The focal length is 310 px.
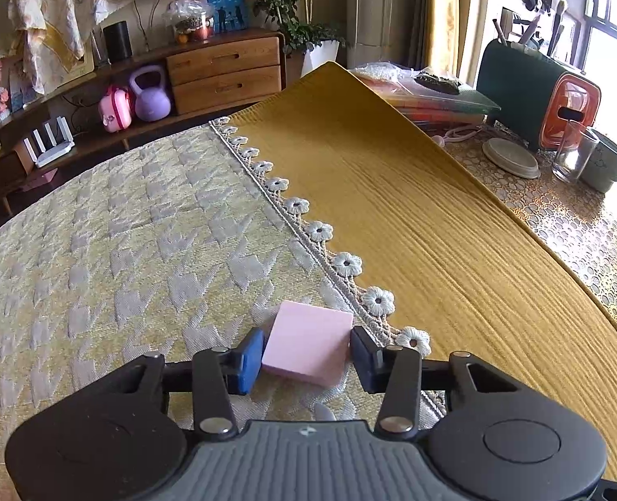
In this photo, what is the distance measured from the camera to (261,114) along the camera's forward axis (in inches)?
14.61

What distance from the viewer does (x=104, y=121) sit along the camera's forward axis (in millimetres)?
1076

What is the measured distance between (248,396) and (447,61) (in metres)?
1.565

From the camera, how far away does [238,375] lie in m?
0.097

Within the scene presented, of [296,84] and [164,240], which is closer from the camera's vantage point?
[164,240]

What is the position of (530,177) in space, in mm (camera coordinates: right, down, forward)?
(270, -92, 297)

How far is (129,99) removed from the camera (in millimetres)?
1118

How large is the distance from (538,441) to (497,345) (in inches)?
5.37

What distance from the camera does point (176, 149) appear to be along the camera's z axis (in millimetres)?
325

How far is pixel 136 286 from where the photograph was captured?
0.193m

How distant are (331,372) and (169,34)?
5.591 ft

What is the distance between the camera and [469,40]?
42.12 inches

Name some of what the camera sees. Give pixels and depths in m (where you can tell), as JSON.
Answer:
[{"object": "green box", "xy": [524, 94], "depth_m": 0.300}, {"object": "round lid", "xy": [512, 158], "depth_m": 0.314}, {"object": "green mug", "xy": [606, 164]}, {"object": "mustard cloth", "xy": [434, 234], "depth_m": 0.227}, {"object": "glass", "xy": [573, 151]}, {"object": "flat pink block", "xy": [310, 341], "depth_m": 0.141}]

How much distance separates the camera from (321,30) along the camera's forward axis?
1.195m

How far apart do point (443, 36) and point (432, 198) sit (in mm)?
1320

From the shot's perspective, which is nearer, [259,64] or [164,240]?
[164,240]

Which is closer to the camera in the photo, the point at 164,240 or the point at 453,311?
the point at 453,311

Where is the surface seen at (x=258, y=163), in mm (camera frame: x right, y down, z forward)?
(-49, -86, 292)
